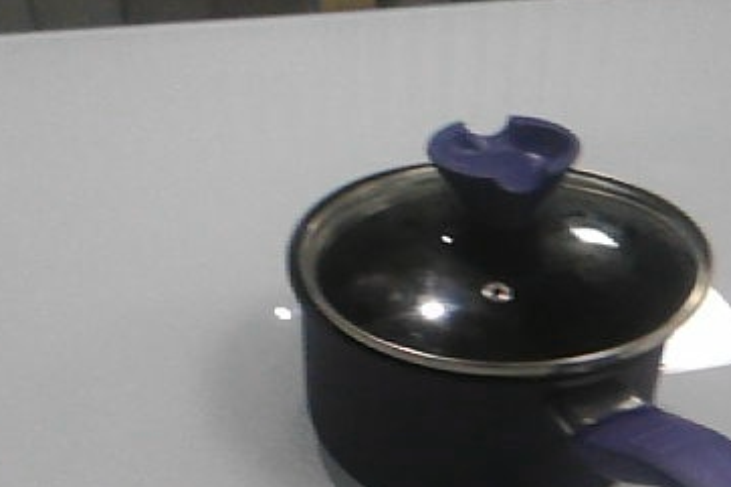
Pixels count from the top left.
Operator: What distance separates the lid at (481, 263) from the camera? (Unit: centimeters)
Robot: The lid at (481, 263) sits about 39.2 centimeters away.
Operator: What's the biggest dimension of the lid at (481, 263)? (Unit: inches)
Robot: Roughly 7.0 inches at its longest.
